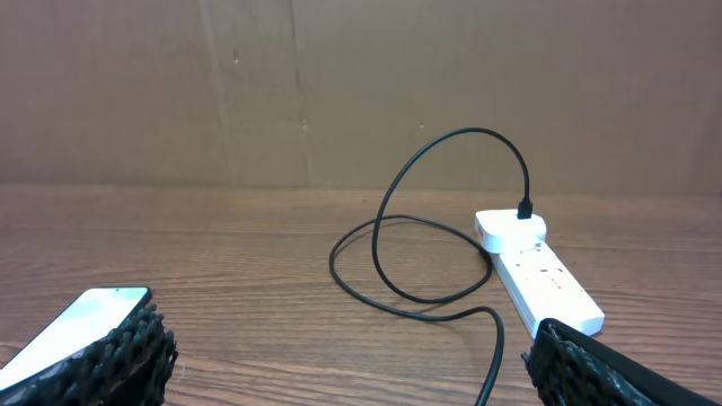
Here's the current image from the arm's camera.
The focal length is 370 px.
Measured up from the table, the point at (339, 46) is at 232 millimeters.
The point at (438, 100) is 150 millimeters above the table.
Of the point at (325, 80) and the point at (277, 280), the point at (277, 280) is lower.
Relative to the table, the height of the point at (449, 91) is 163 millimeters.
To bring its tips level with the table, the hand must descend 187 millimeters.
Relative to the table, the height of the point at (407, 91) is 164 millimeters.
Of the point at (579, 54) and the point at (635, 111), the point at (635, 111) is lower.
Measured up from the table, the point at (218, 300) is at 0 millimeters.
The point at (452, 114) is 129 millimeters above the table.
